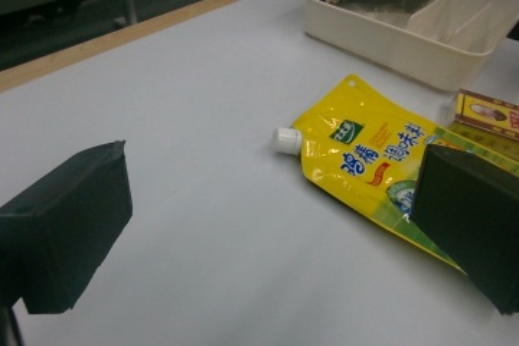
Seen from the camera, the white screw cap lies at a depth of 25.4 cm.
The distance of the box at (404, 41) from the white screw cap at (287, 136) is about 19.6 cm.
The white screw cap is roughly 2.2 cm across.
